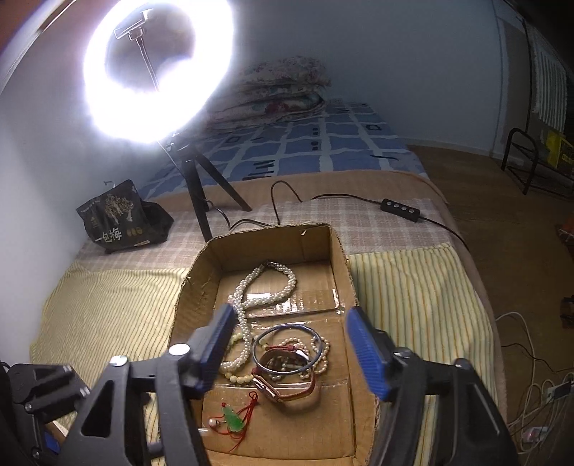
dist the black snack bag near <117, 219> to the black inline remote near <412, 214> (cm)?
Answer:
About 57 centimeters.
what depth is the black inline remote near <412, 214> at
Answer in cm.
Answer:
About 32 centimeters.
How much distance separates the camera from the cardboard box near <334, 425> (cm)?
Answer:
About 15 centimeters.
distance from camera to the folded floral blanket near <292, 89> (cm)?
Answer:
About 78 centimeters.
